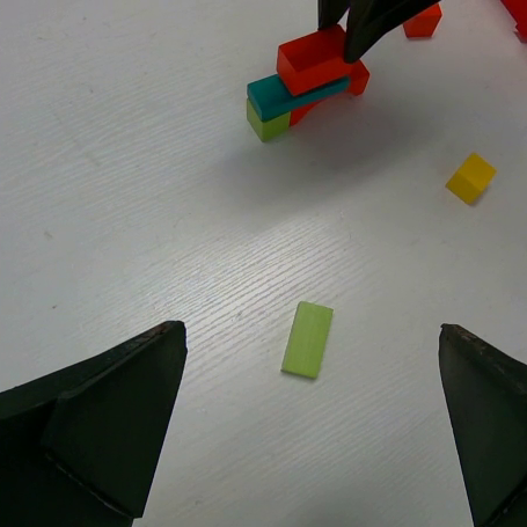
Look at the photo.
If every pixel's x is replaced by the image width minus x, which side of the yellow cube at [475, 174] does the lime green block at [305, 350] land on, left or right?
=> Right
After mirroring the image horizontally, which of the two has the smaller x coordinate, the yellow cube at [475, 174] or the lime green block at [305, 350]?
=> The yellow cube
